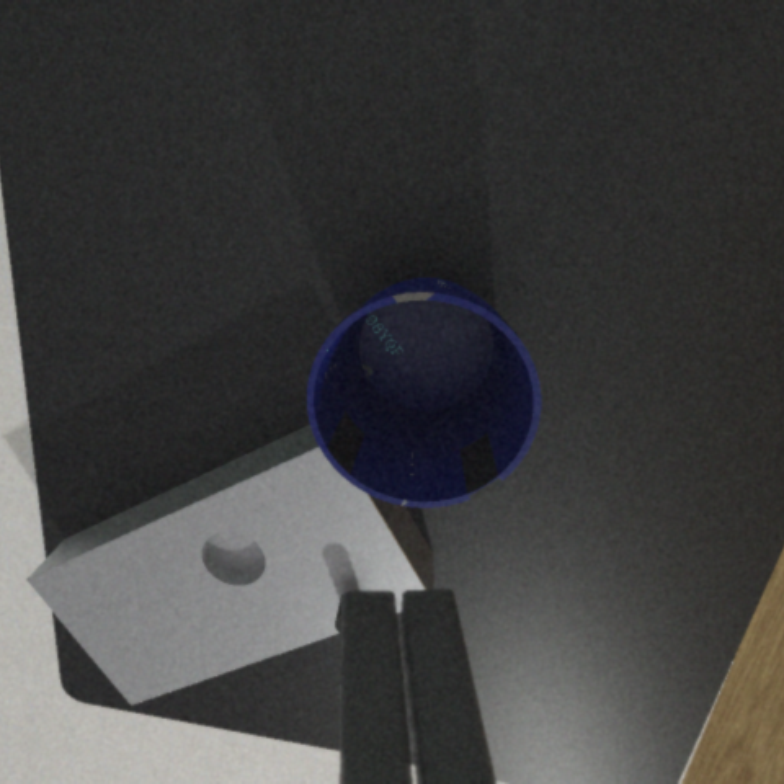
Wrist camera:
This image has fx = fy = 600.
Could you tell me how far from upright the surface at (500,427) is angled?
About 7 deg
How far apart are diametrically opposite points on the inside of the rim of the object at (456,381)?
About 7 cm
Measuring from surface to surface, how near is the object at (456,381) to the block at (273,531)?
About 1 cm
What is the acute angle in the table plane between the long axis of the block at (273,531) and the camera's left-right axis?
About 28 deg
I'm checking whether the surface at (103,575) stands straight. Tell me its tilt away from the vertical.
About 90 deg
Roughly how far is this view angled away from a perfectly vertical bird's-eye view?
About 22 deg
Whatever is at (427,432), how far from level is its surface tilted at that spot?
About 81 deg
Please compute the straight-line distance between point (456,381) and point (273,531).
About 10 cm
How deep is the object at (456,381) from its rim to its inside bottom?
About 6 cm
